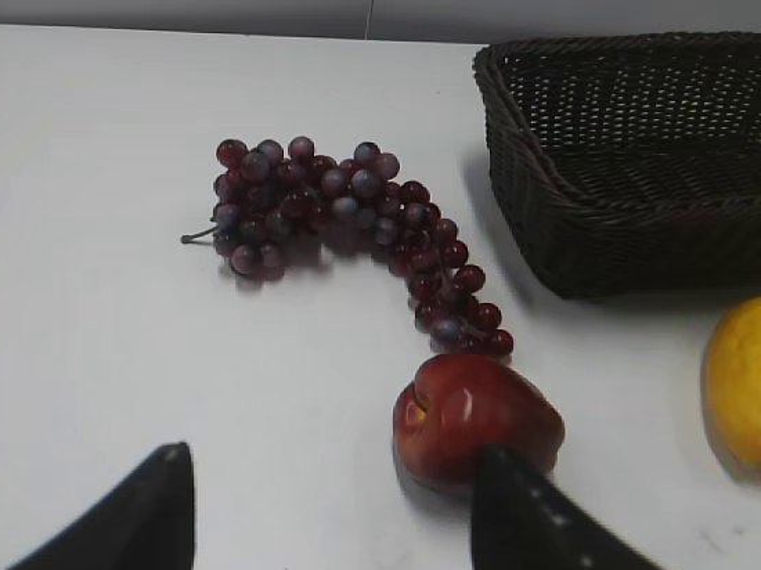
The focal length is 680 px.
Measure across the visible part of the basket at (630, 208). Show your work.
Actual span ≈ 18.9 cm
Edges: (616, 37), (629, 292)
Span in pixels = sqrt((629 - 616)^2 + (292 - 37)^2) = 255 px
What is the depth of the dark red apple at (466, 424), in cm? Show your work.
Actual span ≈ 8.5 cm
Edges: (393, 424), (562, 424)
Span in pixels = 562 - 393 = 169 px
Depth = focal length * actual span / span in pixels = 680 * 8.5 / 169 = 34.2 cm
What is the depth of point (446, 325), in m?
0.42
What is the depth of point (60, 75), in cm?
60.5
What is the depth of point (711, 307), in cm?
46.7
